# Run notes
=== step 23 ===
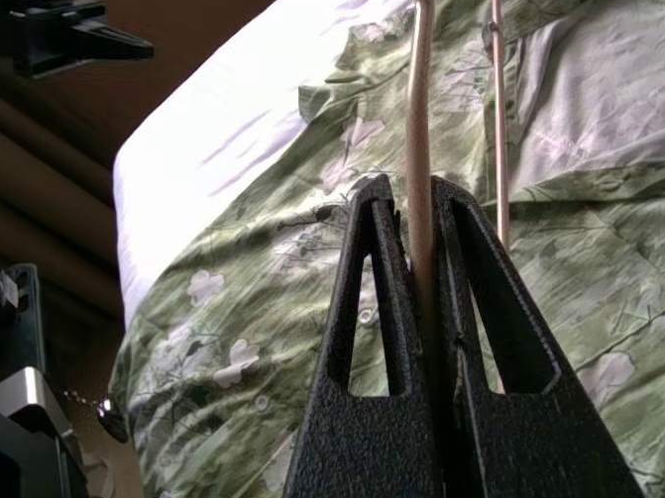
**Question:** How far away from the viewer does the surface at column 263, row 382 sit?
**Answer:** 51.6 cm.

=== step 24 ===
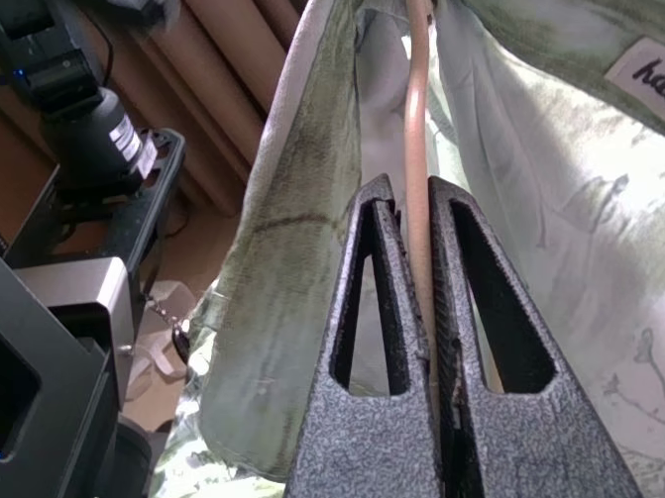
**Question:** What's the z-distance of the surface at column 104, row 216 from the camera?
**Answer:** That's 68.5 cm.

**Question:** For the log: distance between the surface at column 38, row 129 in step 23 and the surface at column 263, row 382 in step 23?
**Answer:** Around 126.9 cm.

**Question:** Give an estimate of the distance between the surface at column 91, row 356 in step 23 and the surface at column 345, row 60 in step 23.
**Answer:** Best guess: 140.5 cm.

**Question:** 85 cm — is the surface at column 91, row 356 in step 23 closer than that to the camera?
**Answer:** No.

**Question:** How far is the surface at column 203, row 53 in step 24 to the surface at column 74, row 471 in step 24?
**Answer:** About 114.1 cm apart.

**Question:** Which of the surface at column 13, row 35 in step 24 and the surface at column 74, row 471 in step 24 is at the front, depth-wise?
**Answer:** Closer: the surface at column 74, row 471 in step 24

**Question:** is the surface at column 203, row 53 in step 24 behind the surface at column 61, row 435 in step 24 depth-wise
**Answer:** Yes.

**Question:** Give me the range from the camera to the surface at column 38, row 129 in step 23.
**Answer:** Estimated at 153.8 cm.

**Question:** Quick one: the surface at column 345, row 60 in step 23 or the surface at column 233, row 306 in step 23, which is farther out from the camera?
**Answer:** The surface at column 345, row 60 in step 23, I'd say.

